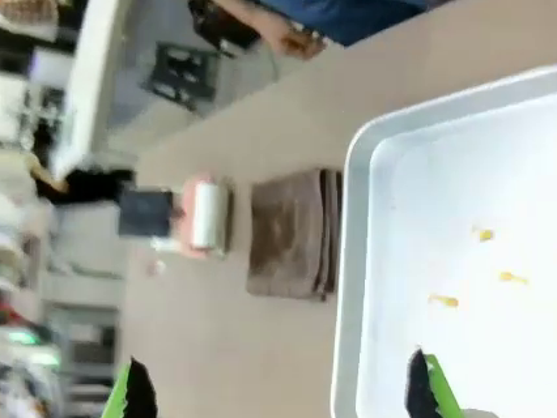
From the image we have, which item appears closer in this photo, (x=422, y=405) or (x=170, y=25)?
(x=422, y=405)

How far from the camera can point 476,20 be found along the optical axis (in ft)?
1.448

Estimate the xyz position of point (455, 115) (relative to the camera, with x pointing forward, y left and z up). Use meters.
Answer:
(0.447, -0.176, 0.093)

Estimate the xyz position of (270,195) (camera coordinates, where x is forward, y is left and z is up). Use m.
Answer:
(0.671, 0.012, 0.019)

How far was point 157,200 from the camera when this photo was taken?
75.8 centimetres

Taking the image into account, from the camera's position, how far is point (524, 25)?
1.291 ft

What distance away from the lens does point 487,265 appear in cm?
40.2

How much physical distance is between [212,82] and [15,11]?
10.997 ft

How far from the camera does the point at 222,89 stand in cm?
280.6

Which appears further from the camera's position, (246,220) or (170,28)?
(170,28)

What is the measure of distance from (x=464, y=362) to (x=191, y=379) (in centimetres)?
53.2

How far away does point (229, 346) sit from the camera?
2.335 feet

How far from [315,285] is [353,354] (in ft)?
0.335

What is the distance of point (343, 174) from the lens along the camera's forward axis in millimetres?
573

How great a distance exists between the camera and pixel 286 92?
27.35 inches

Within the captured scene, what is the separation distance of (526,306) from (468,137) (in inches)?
6.68

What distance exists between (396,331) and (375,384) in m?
0.063

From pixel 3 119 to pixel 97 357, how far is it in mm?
3543

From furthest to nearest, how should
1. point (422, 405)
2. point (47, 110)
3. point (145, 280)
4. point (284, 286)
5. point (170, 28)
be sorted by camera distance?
point (47, 110) → point (170, 28) → point (145, 280) → point (284, 286) → point (422, 405)

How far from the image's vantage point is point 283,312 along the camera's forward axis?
0.624 meters

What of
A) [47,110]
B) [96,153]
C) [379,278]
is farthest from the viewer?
[47,110]

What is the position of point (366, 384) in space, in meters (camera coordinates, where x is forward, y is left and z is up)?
(0.482, -0.096, -0.187)

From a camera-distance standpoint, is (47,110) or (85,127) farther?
(47,110)
